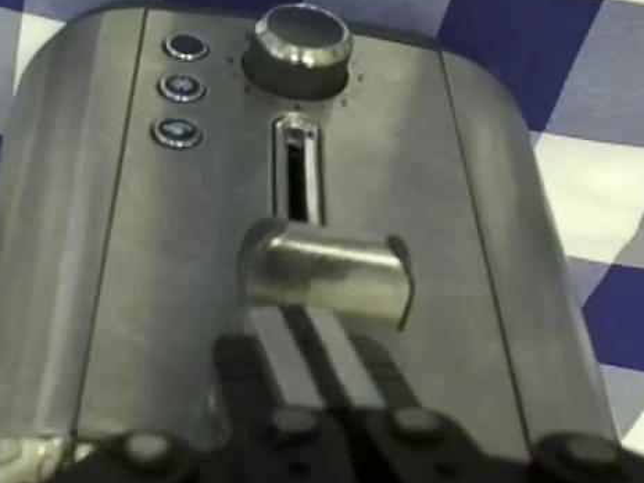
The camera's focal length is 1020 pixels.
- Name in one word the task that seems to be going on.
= Toasting
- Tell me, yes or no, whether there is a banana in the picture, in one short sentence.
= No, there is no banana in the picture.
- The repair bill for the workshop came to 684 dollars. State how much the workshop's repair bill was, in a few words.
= 684 dollars
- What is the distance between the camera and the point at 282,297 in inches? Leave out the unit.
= 7.3
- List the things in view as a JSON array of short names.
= ["toaster", "knob", "lever", "buttons", "checkered cloth", "gripper"]
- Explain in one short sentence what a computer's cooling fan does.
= It moves air to carry heat away from the computer's parts.
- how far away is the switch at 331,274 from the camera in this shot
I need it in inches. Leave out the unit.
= 7.2
